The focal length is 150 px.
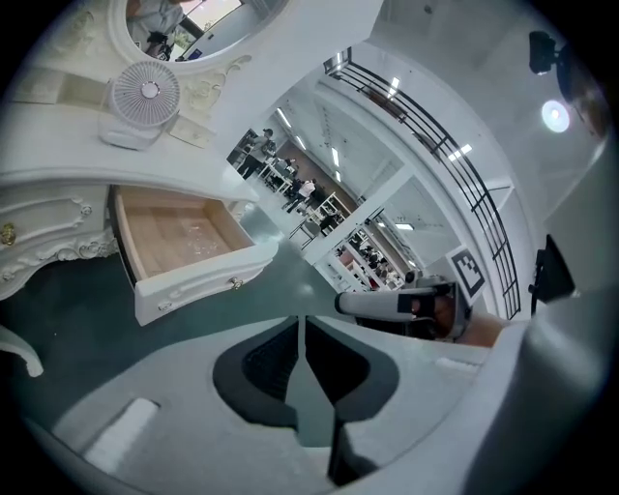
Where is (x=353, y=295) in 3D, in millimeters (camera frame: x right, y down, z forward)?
(45, 48, 137)

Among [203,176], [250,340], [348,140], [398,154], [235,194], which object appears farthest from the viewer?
[348,140]

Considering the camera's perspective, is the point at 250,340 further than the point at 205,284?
No

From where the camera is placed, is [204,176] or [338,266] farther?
[338,266]

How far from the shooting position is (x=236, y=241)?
439mm

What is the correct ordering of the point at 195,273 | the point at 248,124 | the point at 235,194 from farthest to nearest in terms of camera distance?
1. the point at 248,124
2. the point at 235,194
3. the point at 195,273

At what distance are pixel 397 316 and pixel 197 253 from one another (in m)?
0.436

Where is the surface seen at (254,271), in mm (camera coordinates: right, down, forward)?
(-145, 67, 379)

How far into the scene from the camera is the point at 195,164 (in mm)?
336

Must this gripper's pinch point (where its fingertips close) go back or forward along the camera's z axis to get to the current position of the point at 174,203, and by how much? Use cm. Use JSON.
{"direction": "forward", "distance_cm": 22.5}

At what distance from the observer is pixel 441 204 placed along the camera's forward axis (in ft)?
6.816

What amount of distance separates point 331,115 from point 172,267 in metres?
4.027

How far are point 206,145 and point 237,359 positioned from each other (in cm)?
72.0

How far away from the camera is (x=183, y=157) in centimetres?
30.3

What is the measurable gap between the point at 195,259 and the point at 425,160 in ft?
10.582

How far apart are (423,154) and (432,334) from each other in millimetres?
3119

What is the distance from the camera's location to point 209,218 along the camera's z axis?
0.447 metres

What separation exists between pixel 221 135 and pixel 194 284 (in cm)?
77.9

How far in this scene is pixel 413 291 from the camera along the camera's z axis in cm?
12.6

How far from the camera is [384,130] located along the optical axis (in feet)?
6.665

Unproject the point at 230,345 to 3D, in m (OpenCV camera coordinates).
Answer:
(-0.040, 0.051, 0.062)

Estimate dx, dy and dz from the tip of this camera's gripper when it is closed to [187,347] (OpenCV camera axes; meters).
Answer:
(-0.069, -0.002, -0.058)

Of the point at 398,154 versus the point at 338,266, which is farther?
the point at 338,266

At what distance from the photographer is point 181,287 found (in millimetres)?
175

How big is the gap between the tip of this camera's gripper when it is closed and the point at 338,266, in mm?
3240

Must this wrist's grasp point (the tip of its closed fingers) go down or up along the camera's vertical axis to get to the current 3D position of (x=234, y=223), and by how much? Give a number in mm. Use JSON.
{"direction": "up", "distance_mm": 126}

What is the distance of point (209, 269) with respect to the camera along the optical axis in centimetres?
21.7
